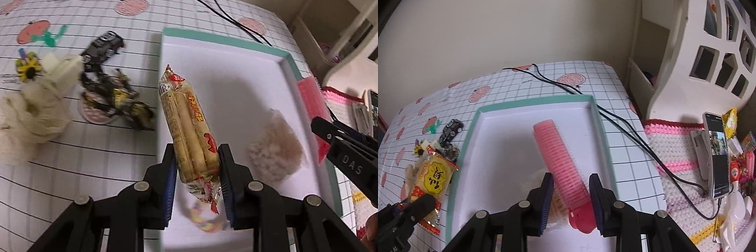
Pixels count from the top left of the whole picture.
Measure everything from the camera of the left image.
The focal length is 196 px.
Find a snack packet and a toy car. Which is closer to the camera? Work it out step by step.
Snack packet: pixel (188, 126), depth ≈ 12.1 cm
Toy car: pixel (102, 48), depth ≈ 22.6 cm
Compare the depths: 12.1 < 22.6
Closer: snack packet
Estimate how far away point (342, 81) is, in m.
0.346
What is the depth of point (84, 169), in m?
0.167
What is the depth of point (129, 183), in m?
0.174
